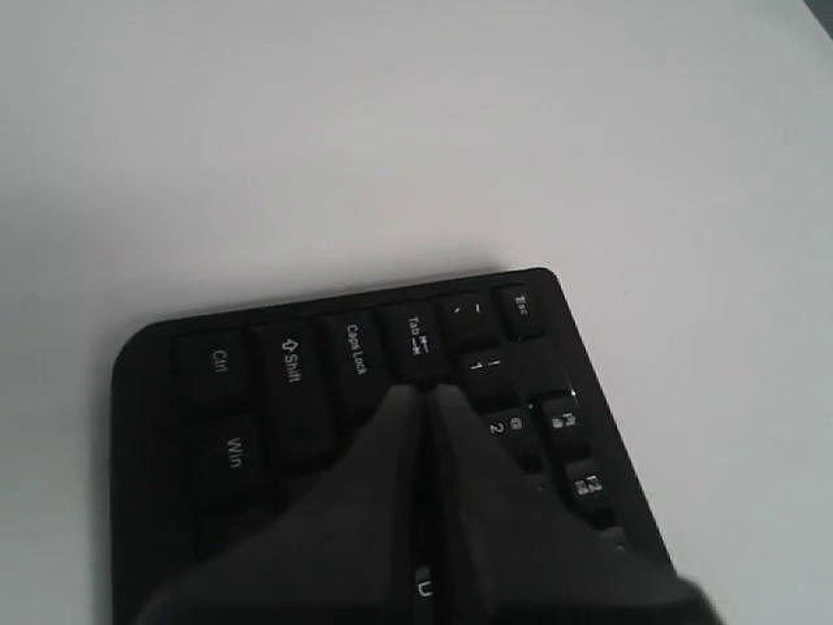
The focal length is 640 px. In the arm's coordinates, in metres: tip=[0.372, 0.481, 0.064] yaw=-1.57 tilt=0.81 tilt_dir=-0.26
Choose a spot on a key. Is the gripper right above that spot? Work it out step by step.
Key: at (300, 430)
Spot straight below the gripper: (346, 504)
Error right in the image ≈ -0.018 m
Error up in the image ≈ 0.017 m
Image right, in the arm's axes = (cos(yaw), sin(yaw)) = (cos(-1.57), sin(-1.57)) = (0.001, -1.000)
Image up, in the arm's axes = (-sin(yaw), cos(yaw)) = (1.000, 0.001)
Move = error right · image right + error up · image up = -0.018 · (0.001, -1.000) + 0.017 · (1.000, 0.001) = (0.017, 0.018) m
Goal = tip + move = (0.372, 0.481) + (0.017, 0.018) = (0.389, 0.499) m
Distance to move = √(0.017² + 0.018²) = 0.025 m
Lined up (within 0.02 m)? 0.025 ≥ 0.02, so no
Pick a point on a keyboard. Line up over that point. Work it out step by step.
Keyboard: at (238, 406)
Spot straight below the gripper: (346, 504)
Error right in the image ≈ -0.034 m
Error up in the image ≈ 0.022 m
Image right, in the arm's axes = (cos(yaw), sin(yaw)) = (cos(-1.57), sin(-1.57)) = (0.001, -1.000)
Image up, in the arm's axes = (-sin(yaw), cos(yaw)) = (1.000, 0.001)
Move = error right · image right + error up · image up = -0.034 · (0.001, -1.000) + 0.022 · (1.000, 0.001) = (0.022, 0.034) m
Goal = tip + move = (0.372, 0.481) + (0.022, 0.034) = (0.394, 0.515) m
Distance to move = √(0.022² + 0.034²) = 0.040 m
Lined up before moving (within 0.02 m)? 0.040 ≥ 0.02, so no
